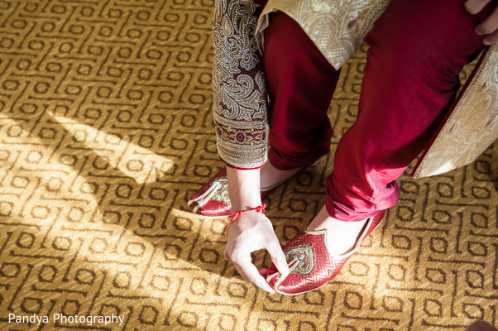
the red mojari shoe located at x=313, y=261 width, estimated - 0.10 metres.
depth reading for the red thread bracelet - 1.38 metres.
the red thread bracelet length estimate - 0.08 metres.
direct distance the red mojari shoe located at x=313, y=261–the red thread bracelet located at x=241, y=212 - 0.16 metres.
